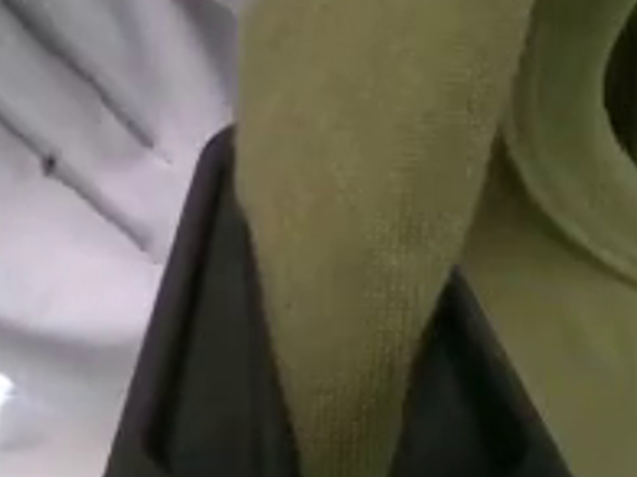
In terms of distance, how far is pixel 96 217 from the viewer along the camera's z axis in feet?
1.92

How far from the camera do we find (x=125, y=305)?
65.0 centimetres

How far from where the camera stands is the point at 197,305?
9.4 cm

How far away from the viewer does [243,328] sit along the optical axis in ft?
0.31

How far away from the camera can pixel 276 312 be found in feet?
0.30

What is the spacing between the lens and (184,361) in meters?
0.09

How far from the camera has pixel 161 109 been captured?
0.52 m

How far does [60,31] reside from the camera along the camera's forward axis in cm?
47.4
